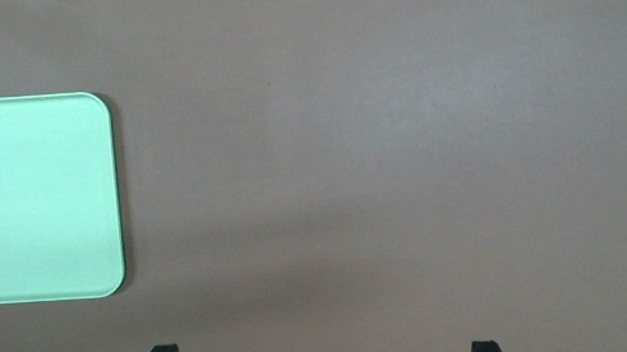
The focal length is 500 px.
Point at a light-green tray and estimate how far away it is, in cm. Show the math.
Position in the image: (33, 220)
Opposite edges: (24, 97), (36, 299)
Size in the image = √((36 − 24)² + (299 − 97)²) = 202 px
Physical size ≈ 26.5 cm
Depth = focal length × physical size ÷ size in the image = 500 × 26.5 ÷ 202 = 65.6 cm
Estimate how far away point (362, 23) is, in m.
0.625
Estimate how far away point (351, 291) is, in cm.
64.3
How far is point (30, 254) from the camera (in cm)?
64.0
